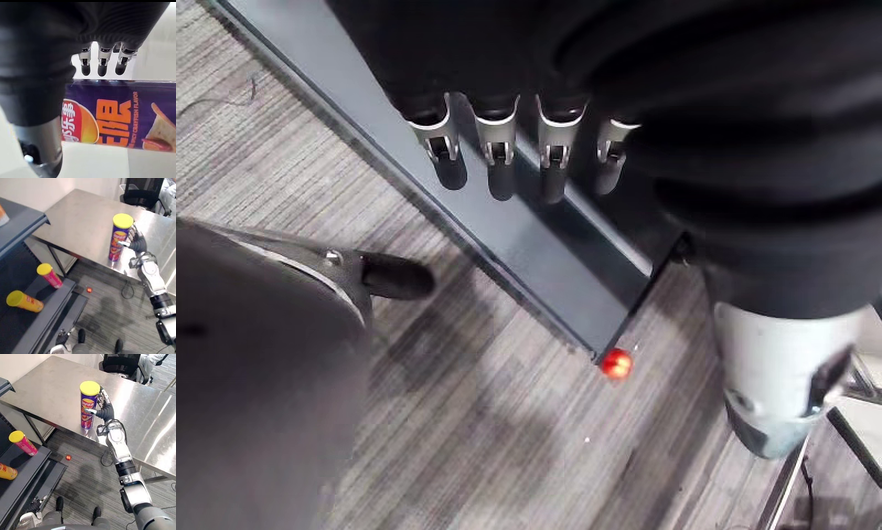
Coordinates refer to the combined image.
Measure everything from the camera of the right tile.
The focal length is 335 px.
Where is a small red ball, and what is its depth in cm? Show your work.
Pixel: (616, 364)
Edges: (610, 377), (625, 349)
Size in pixels = √((625 − 610)² + (377 − 349)²) = 32 px
Real size ≈ 5.9 cm
Depth = focal length × real size ÷ size in pixels = 335 × 5.9 ÷ 32 = 61.8 cm
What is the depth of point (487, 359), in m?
0.603
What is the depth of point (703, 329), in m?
0.789
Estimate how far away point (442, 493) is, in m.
0.562
